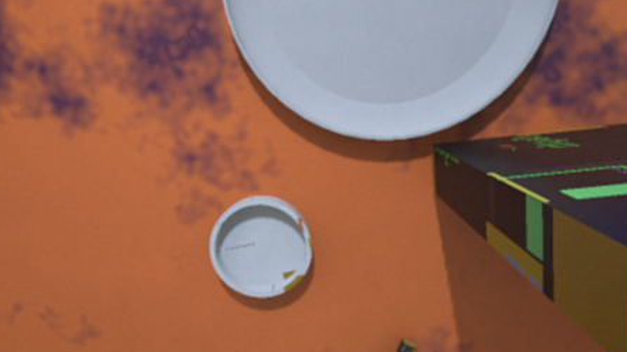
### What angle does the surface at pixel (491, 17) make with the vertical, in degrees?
90

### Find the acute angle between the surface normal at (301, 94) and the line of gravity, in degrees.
26

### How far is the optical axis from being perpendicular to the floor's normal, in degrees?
80

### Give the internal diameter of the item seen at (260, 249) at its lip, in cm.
5

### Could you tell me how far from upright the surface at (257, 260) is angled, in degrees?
90

